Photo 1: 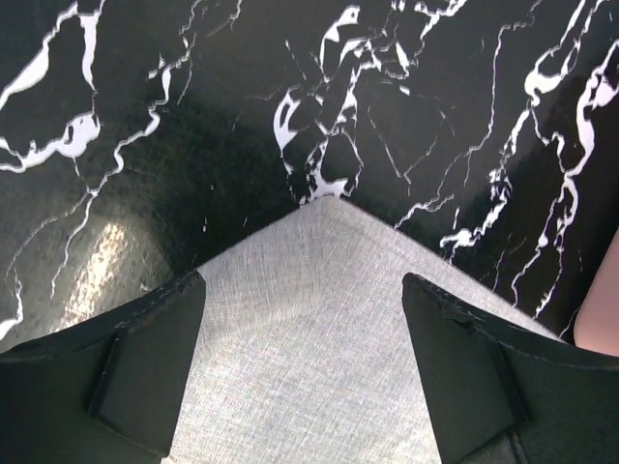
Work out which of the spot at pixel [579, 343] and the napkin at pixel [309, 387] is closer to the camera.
napkin at pixel [309, 387]

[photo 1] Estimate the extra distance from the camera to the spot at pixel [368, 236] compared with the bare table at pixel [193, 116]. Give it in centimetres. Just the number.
2.7

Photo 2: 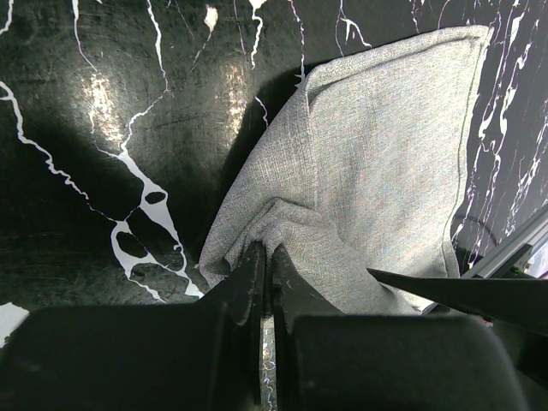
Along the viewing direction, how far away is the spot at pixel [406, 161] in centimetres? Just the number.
22.1

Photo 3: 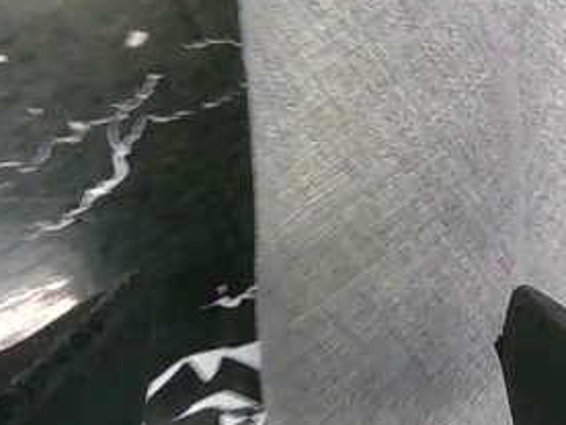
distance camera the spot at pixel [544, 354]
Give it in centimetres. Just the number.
11.9

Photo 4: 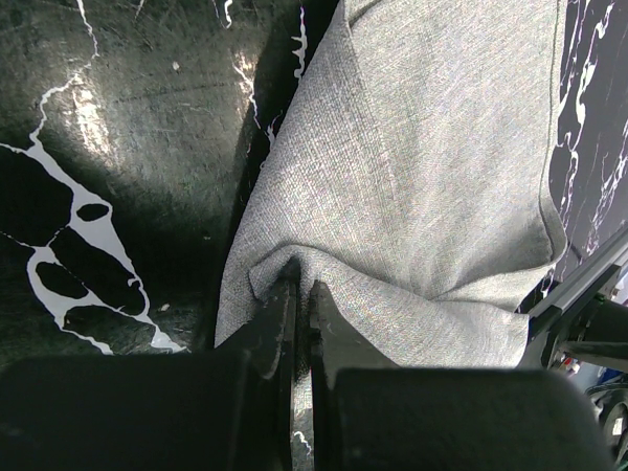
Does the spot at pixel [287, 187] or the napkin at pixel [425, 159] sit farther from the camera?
napkin at pixel [425, 159]

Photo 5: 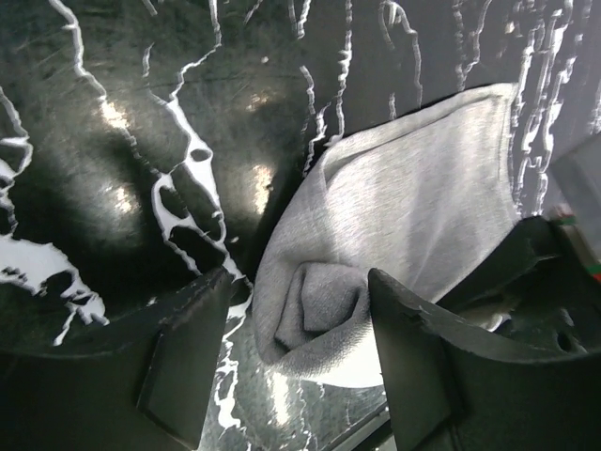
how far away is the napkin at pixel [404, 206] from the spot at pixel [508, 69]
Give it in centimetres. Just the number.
13.4

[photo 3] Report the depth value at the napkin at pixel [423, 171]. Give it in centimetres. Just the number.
15.9

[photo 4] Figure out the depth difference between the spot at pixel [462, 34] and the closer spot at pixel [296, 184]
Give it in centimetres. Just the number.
4.4

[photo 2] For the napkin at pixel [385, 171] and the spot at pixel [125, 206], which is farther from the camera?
napkin at pixel [385, 171]

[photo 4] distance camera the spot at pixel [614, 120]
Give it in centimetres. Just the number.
35.6

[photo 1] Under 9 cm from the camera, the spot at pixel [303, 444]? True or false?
False.

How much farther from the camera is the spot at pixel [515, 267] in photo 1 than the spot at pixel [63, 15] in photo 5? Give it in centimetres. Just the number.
12.5

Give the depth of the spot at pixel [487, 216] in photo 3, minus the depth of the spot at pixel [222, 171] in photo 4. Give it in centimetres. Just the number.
4.2

